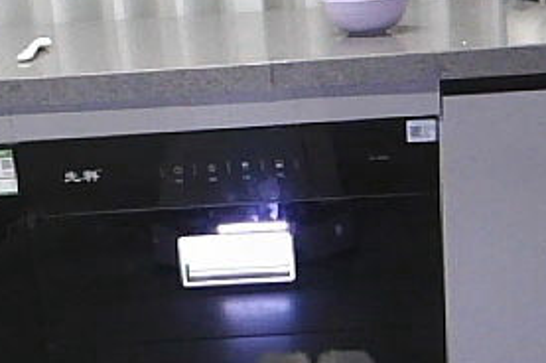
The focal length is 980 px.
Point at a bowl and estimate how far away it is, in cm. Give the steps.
Position in the image: (359, 12)
Opposite edges: (326, 11), (403, 11)
Apparent size = 403 - 326 = 77 px
True size ≈ 11.3 cm
Depth = focal length · true size / apparent size = 980 · 11.3 / 77 = 143.8 cm
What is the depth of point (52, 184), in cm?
135.4
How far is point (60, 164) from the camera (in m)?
1.346
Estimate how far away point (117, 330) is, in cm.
141.7
